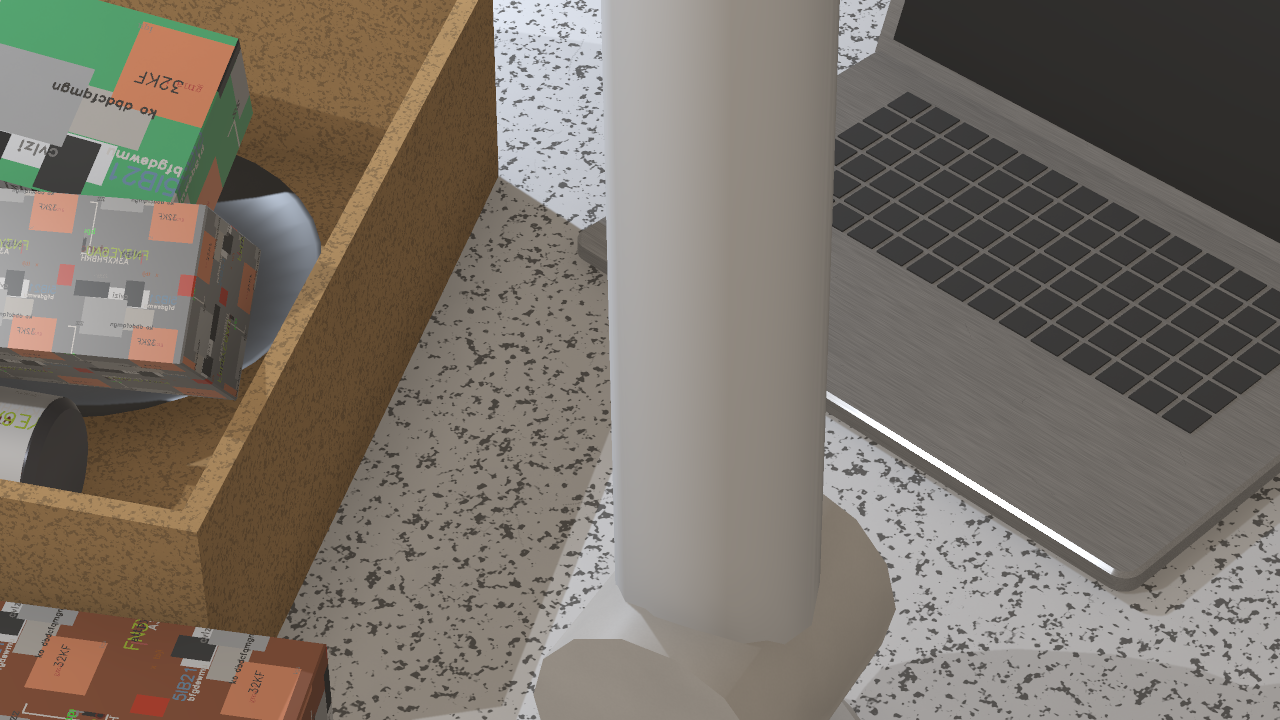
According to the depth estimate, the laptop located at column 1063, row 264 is 1.47 meters from the camera.
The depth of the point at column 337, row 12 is 1.49 meters.
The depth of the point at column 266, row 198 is 1.49 meters.
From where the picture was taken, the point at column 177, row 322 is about 1.23 meters away.
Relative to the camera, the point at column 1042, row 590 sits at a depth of 1.31 meters.
